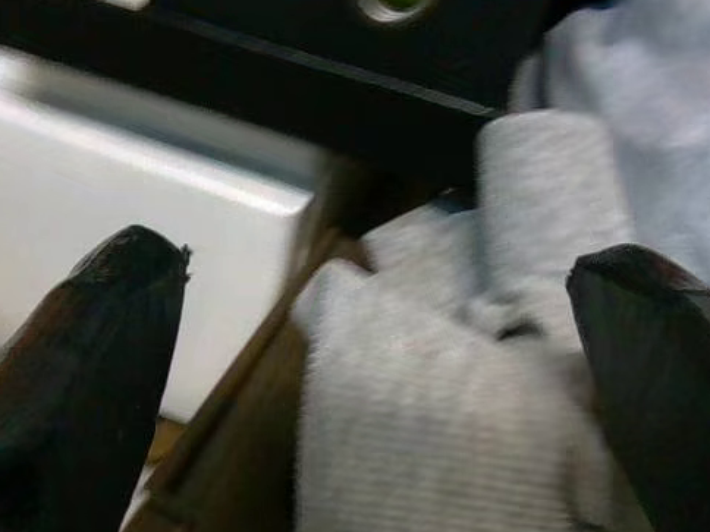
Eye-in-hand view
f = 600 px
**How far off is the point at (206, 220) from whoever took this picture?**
Approximately 0.247 meters.

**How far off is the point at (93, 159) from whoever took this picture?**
Approximately 0.246 meters.

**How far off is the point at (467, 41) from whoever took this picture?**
Approximately 0.168 meters.

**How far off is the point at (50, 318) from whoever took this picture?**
Approximately 0.067 meters.

